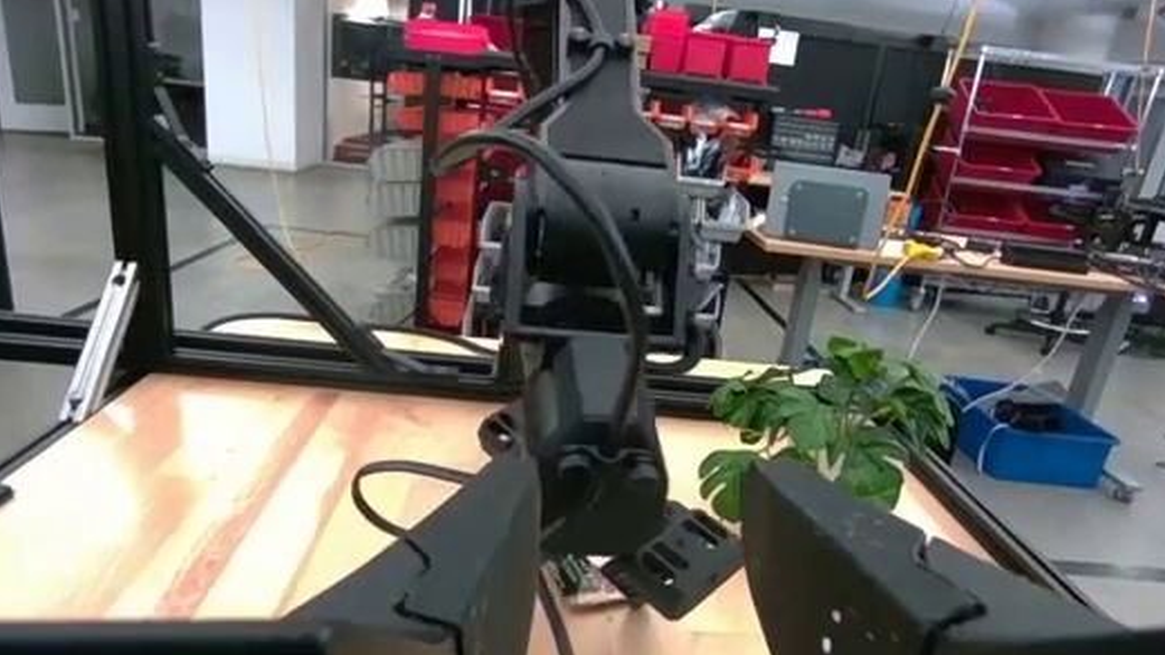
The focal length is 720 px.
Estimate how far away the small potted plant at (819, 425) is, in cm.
51.9
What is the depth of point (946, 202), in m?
3.645
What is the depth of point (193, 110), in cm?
479.4
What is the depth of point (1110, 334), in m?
2.665
